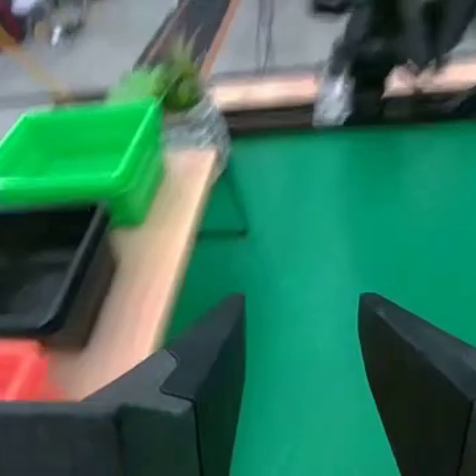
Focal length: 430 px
How far are you from the green basket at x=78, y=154? Measure from the fingertips. Give it in m. Round it.
0.42 metres from the fingertips.
